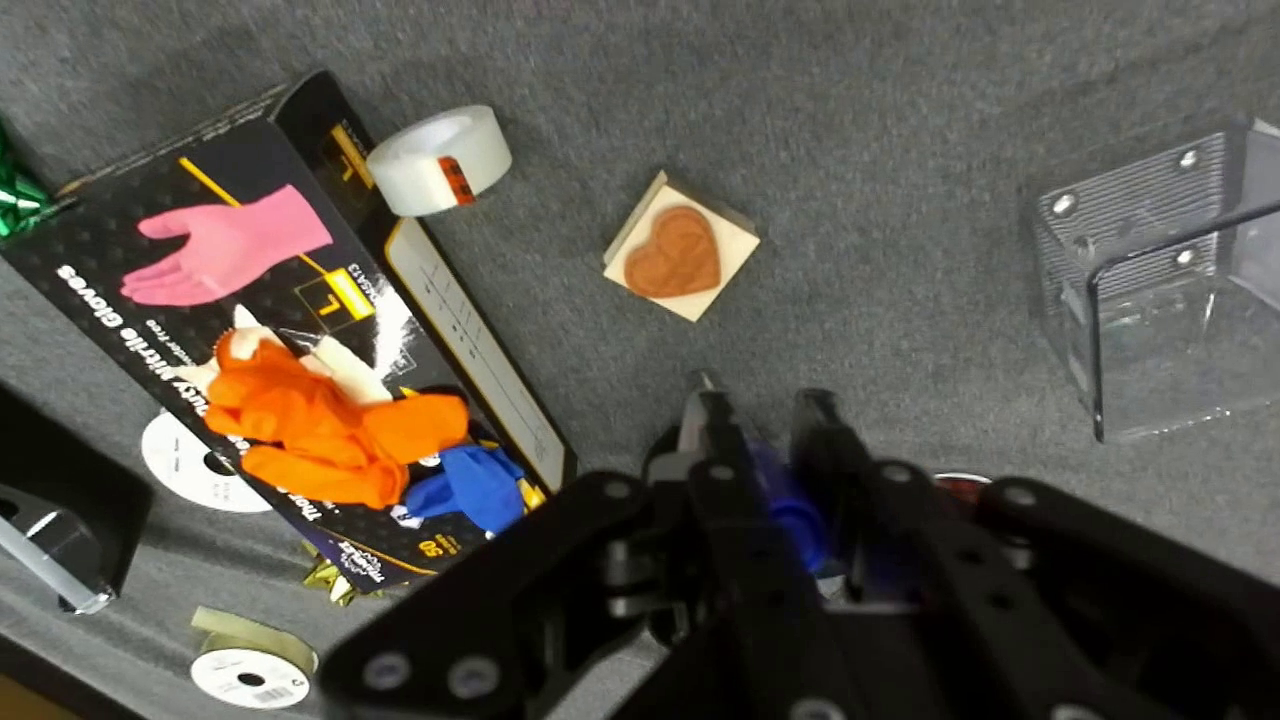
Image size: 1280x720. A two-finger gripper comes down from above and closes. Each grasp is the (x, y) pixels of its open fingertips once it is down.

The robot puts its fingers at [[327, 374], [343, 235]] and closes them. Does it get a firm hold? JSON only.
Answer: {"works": false, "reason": "finger_hits_object"}

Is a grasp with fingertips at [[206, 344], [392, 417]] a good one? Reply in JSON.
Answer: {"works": true}

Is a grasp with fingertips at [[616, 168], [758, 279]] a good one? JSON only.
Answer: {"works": true}

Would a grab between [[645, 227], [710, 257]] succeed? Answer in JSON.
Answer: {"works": false, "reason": "too_narrow"}

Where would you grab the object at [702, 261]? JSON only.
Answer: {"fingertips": [[609, 204], [742, 278]]}

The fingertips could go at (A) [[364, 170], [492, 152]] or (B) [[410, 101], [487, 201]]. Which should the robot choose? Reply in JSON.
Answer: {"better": "B", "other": "finger_hits_object"}

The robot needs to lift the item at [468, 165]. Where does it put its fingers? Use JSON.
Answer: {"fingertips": [[415, 79], [469, 225]]}

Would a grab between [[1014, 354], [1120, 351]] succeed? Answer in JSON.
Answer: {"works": true}

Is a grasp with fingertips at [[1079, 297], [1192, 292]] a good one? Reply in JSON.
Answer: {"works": false, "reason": "finger_hits_object"}

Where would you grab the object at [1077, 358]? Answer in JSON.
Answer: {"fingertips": [[1011, 344], [1122, 285]]}

